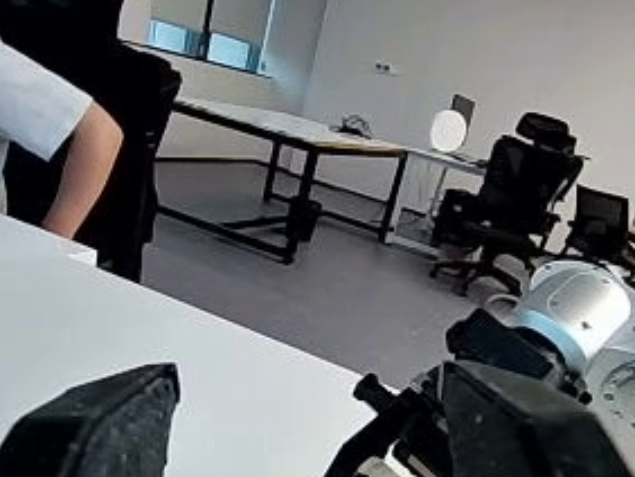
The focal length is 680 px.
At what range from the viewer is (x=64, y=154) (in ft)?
3.745

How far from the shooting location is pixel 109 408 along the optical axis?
2.86 inches

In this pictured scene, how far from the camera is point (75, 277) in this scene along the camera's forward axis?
75.7 centimetres

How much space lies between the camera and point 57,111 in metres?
1.082

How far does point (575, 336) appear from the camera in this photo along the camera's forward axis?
0.324 meters

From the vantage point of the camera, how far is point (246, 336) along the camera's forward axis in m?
0.723

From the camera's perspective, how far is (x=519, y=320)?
32.8 cm

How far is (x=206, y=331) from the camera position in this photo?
27.84 inches

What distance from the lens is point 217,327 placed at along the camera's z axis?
730mm
